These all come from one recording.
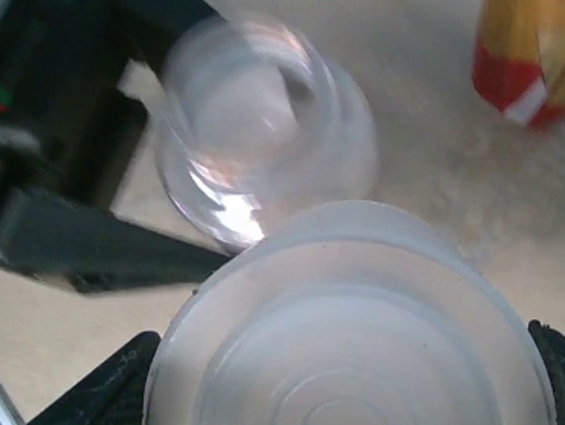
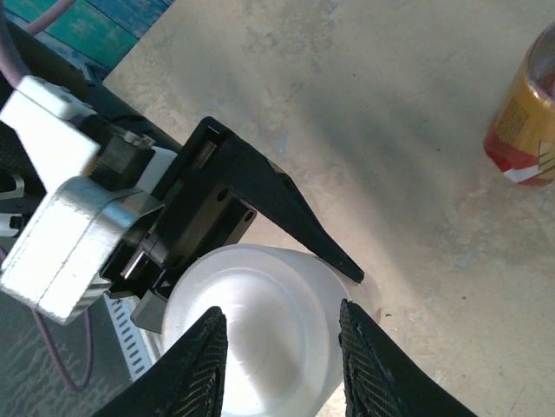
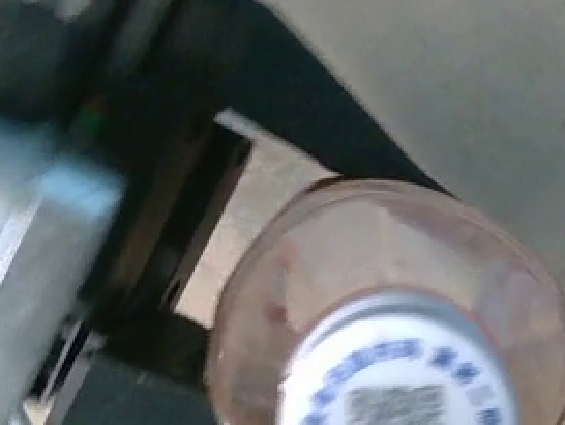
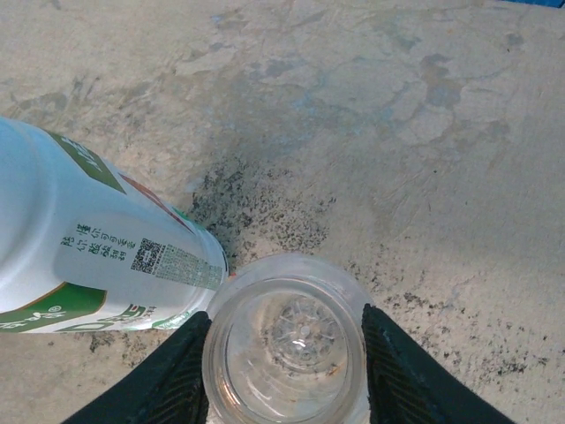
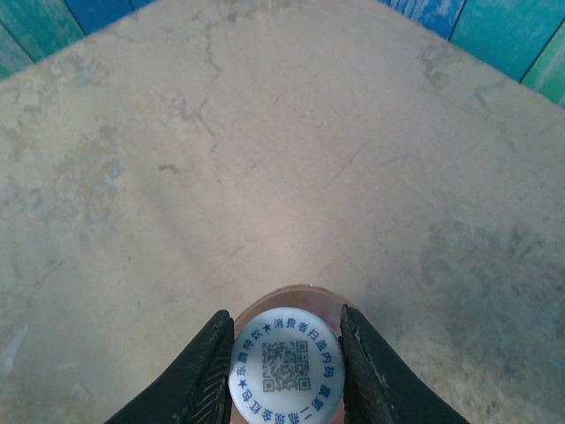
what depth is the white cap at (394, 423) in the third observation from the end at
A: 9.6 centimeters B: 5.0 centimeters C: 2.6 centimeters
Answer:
A
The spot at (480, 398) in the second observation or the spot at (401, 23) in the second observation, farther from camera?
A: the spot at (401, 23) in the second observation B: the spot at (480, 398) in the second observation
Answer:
A
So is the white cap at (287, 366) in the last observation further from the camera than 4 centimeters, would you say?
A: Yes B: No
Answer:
A
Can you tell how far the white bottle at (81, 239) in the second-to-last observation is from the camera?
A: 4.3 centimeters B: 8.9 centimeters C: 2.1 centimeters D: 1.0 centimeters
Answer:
B
